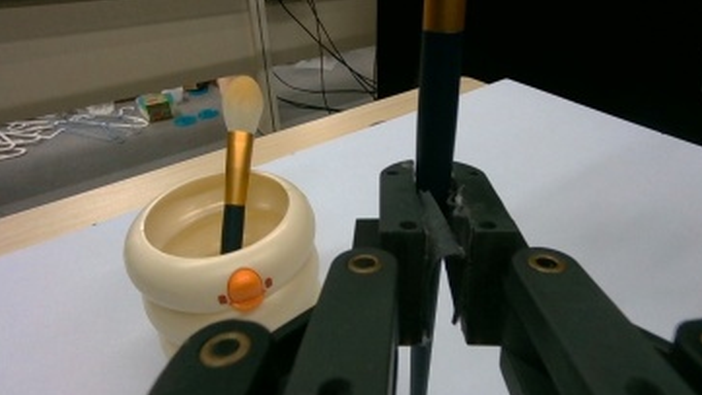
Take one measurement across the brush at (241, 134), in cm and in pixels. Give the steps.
Actual span ~ 9.2 cm
Opposite edges: (240, 76), (244, 226)
Span in the image = sqrt((244 - 240)**2 + (226 - 76)**2) = 150 px
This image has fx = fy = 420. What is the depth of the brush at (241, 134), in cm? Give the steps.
Distance from the camera = focal length * actual span / span in the image = 420 * 9.2 / 150 = 25.8 cm
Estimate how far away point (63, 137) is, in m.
1.860
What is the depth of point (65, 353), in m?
0.266
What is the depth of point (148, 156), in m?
1.738
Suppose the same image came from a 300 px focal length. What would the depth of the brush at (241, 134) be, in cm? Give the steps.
Distance from the camera = focal length * actual span / span in the image = 300 * 9.2 / 150 = 18.4 cm
